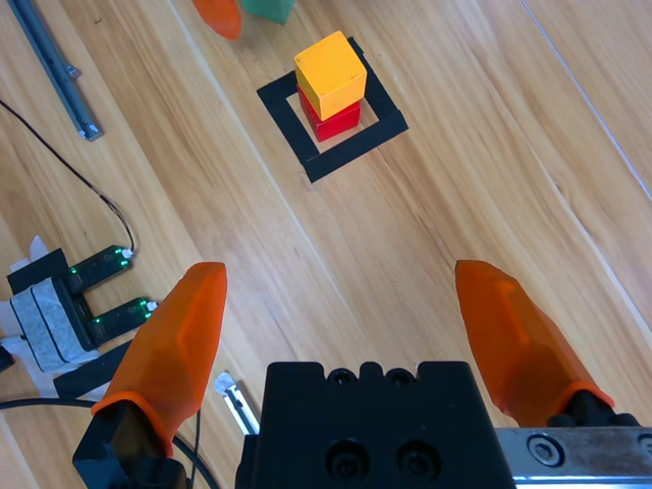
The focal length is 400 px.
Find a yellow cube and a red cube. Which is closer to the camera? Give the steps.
Yellow cube: pixel (331, 73), depth ≈ 28.7 cm
Red cube: pixel (347, 119), depth ≈ 34.1 cm
Compare the depths: 28.7 < 34.1
Closer: yellow cube
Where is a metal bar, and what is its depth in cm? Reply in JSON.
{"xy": [62, 73], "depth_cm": 35.7}
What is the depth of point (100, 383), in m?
0.35
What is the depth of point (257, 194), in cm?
36.2
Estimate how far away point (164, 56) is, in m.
0.37
